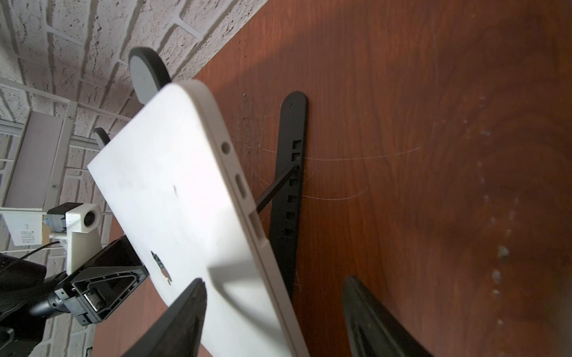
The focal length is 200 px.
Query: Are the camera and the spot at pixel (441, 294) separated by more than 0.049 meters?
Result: yes
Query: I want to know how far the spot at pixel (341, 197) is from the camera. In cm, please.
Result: about 15.3 centimeters
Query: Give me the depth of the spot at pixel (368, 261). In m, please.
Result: about 0.134 meters
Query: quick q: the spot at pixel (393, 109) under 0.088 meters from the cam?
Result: no
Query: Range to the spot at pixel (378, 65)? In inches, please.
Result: about 5.8 inches
